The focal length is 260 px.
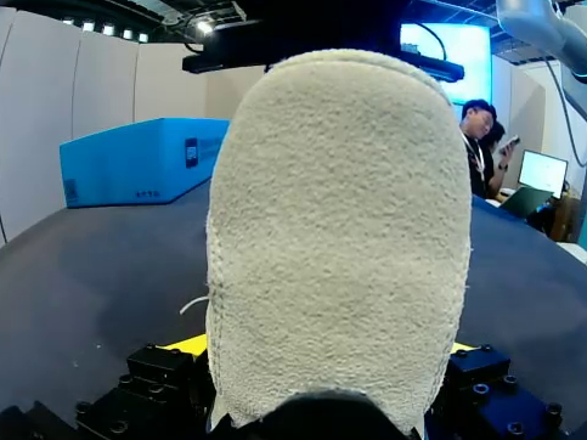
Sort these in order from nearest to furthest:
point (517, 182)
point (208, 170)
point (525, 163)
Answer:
point (208, 170), point (525, 163), point (517, 182)

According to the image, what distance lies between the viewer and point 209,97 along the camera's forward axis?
238.6 centimetres

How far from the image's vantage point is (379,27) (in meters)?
0.082

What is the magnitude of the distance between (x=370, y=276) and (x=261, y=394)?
0.128ft

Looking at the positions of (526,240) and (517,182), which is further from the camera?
(517,182)

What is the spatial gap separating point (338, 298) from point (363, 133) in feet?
0.112

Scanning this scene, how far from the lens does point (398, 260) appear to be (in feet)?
0.162

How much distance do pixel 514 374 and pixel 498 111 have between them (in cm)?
263.7

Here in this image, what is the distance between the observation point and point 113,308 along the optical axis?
0.149m

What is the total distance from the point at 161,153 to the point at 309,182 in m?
0.394

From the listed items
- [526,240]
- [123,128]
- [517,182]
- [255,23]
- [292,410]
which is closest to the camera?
[292,410]

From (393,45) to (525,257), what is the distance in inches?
11.92

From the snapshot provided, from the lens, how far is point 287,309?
0.168ft

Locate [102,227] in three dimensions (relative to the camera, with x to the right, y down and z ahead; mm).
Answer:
(-277, 5, 296)

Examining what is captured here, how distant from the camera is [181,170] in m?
0.430

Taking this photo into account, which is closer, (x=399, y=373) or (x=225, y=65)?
(x=399, y=373)

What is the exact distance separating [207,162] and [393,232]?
0.564 meters

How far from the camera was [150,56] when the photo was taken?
185.8 cm

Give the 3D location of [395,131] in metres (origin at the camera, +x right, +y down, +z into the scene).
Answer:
(0.021, -0.019, 0.048)

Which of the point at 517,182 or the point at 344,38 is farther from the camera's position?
the point at 517,182

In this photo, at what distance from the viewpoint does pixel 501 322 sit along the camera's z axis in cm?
12.9

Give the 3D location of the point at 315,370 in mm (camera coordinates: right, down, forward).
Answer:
(4, 32, 49)

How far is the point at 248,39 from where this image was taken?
9.0cm
